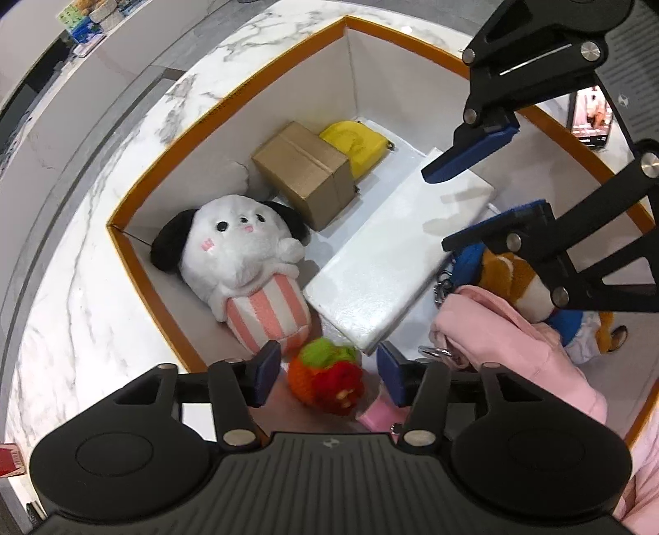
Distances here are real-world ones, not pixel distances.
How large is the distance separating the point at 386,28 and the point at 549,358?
22.0cm

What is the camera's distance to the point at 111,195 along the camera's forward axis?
30.6 centimetres

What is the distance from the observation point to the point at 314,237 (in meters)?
0.247

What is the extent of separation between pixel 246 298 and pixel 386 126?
0.201 metres

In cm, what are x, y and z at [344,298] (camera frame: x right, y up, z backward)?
(0.8, -1.6, -20.1)

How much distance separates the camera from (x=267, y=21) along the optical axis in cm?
35.2

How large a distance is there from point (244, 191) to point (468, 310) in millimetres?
178

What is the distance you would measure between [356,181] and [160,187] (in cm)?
15.7

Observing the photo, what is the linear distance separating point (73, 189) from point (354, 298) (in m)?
1.397

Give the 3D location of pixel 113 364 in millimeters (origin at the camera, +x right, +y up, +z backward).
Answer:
(-227, -94, -250)

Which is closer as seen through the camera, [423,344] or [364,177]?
[423,344]

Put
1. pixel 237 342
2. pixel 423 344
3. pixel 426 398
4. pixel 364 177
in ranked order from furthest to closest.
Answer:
pixel 364 177
pixel 423 344
pixel 237 342
pixel 426 398

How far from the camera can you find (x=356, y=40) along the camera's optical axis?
0.596ft

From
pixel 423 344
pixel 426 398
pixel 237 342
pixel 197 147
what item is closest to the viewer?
pixel 426 398

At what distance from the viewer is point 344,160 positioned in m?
0.191

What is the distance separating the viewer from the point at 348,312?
0.198 meters

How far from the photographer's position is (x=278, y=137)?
202mm

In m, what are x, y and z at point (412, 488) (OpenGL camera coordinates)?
(0.015, -0.039, -0.045)

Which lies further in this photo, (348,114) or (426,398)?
(348,114)

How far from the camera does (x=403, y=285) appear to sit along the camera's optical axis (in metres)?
0.197

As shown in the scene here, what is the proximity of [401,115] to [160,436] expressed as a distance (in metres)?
0.271

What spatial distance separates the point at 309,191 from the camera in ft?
0.622
